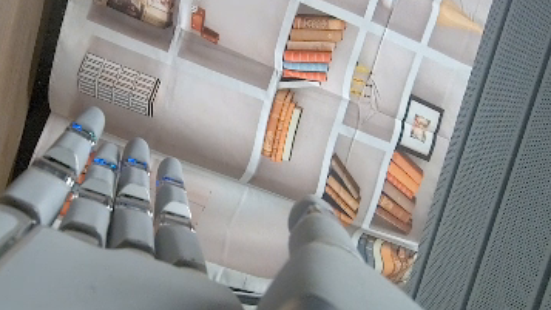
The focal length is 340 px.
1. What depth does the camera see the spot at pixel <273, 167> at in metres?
0.694 m.
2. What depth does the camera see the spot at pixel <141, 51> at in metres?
0.571 m.
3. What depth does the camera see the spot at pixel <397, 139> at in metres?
0.820 m.
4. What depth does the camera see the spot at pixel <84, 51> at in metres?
0.529 m.
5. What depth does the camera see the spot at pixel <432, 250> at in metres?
1.633 m.
